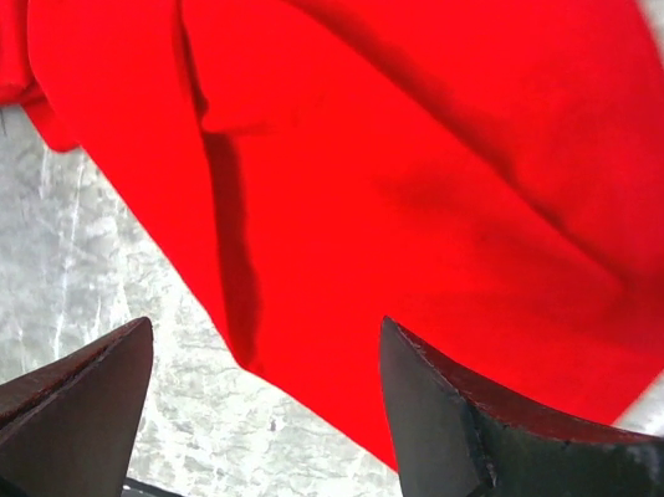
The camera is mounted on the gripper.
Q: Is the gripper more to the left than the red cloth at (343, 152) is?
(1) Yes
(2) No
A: (1)
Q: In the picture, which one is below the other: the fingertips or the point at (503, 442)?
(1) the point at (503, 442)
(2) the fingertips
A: (1)
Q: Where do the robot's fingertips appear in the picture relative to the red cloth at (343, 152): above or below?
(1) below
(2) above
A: (1)
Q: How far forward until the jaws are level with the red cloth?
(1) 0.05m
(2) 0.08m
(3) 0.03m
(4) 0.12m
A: (2)
